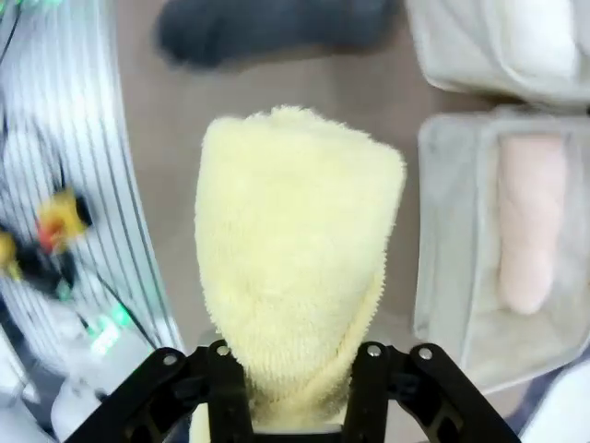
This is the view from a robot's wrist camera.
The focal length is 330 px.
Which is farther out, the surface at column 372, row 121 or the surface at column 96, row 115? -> the surface at column 96, row 115
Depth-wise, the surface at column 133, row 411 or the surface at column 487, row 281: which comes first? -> the surface at column 133, row 411
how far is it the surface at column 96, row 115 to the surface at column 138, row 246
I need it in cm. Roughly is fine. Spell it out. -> twenty-three centimetres
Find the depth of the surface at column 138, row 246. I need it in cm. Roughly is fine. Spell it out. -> fifty-three centimetres
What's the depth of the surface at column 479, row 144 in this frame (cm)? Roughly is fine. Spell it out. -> twenty-three centimetres
